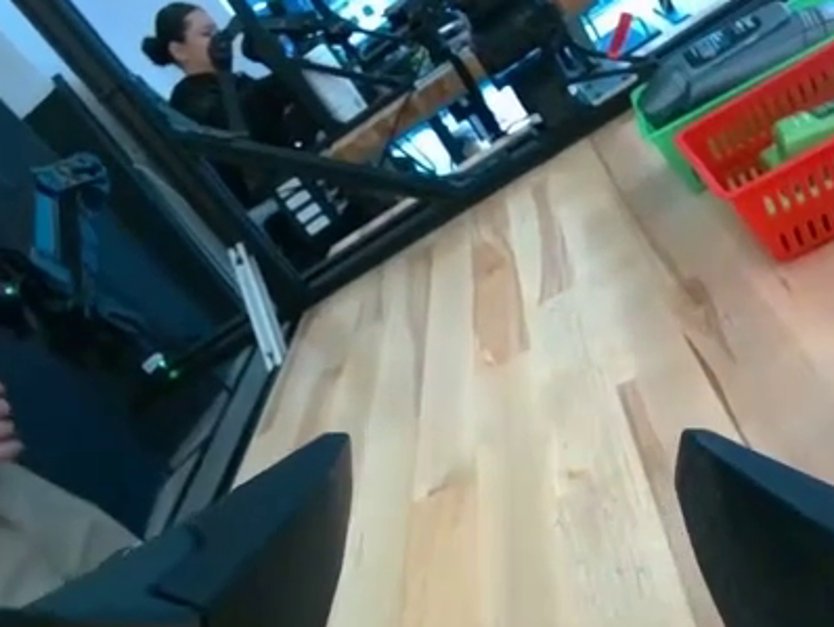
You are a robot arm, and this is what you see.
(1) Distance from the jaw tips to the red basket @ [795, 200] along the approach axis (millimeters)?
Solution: ~243 mm
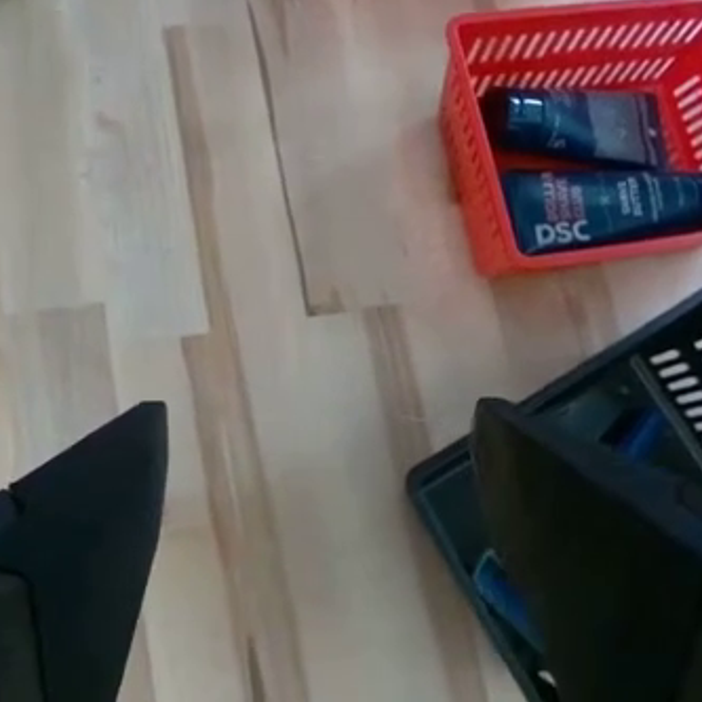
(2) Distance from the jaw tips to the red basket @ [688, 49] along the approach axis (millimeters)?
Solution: ~260 mm
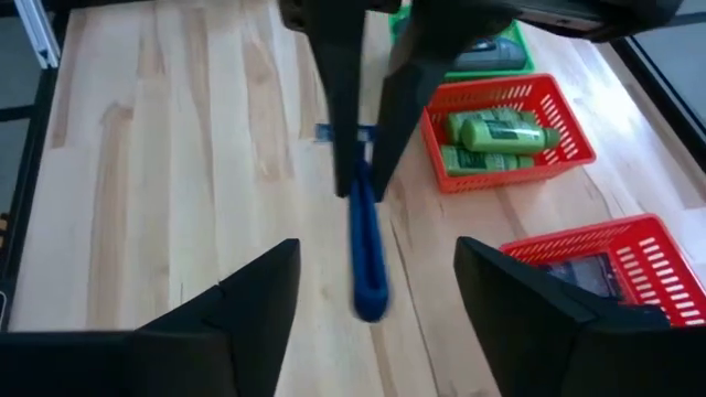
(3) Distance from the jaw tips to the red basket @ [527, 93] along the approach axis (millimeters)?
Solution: ~322 mm
